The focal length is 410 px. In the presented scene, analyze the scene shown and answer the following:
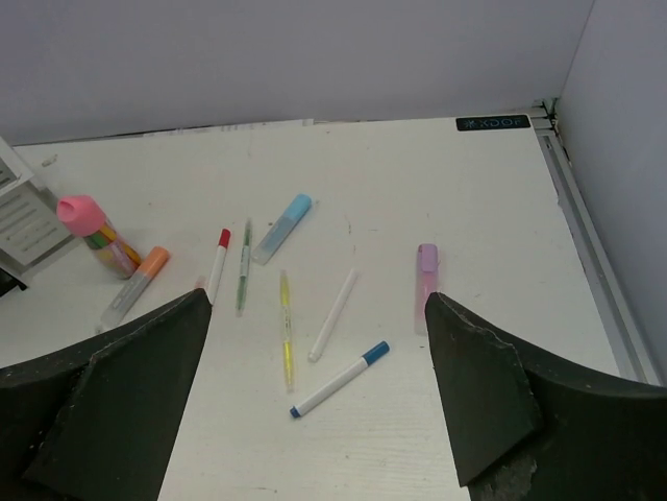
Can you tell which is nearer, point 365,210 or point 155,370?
point 155,370

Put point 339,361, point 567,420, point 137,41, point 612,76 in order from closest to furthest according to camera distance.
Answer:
point 567,420 → point 339,361 → point 612,76 → point 137,41

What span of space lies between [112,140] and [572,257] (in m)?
0.769

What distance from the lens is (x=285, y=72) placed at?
65.9cm

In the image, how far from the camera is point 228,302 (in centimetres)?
50.5

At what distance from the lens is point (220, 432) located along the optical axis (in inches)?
16.29

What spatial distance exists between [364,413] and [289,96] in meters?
0.528

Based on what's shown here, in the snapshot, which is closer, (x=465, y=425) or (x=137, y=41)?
(x=465, y=425)

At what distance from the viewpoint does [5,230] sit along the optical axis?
50.8 cm

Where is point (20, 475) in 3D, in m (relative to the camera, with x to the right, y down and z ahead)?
(-0.050, 0.034, 0.064)

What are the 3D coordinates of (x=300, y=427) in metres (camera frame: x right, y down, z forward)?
(-0.033, 0.170, 0.407)

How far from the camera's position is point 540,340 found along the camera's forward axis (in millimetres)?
426

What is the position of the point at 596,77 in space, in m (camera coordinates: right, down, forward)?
(0.351, -0.239, 0.538)

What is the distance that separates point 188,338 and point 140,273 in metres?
0.451

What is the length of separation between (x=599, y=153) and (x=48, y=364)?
24.69 inches

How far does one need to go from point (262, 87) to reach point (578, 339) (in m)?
0.590

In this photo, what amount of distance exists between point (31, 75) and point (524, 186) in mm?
817

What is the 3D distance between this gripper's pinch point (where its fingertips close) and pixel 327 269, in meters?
0.365

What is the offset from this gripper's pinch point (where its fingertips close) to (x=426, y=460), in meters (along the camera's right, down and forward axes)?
(0.092, 0.172, 0.225)

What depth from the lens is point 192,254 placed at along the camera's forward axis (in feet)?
1.831

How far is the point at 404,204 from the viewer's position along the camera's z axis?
0.562 meters

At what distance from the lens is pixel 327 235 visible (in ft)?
1.793

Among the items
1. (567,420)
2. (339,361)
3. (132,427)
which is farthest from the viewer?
(339,361)

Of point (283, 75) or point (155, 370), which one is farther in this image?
point (283, 75)

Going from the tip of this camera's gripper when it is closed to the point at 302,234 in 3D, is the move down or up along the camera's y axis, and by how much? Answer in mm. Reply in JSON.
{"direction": "up", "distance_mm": 47}

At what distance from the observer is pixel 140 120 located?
2.490ft

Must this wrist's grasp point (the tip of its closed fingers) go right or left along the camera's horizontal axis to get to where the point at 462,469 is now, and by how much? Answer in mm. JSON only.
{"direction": "right", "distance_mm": 41}
